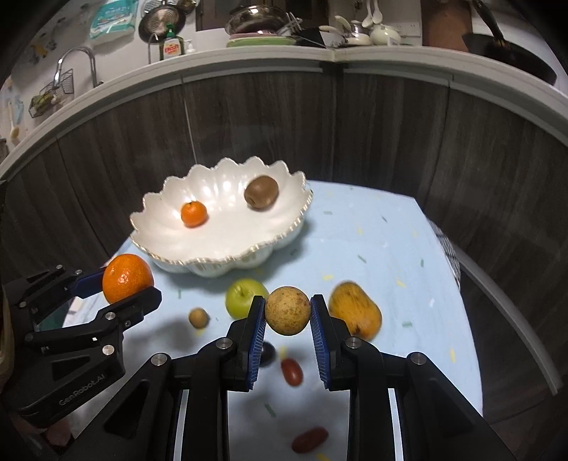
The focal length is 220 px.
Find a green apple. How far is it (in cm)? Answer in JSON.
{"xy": [241, 296], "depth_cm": 21.1}
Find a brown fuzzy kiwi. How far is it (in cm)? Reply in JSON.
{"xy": [261, 191], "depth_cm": 35.3}
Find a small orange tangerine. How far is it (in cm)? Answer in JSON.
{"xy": [193, 213], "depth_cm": 33.3}
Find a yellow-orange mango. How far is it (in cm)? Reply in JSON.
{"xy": [355, 313], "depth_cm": 19.5}
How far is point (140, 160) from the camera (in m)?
0.45
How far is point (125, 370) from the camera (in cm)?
16.9
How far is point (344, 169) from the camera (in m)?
0.67
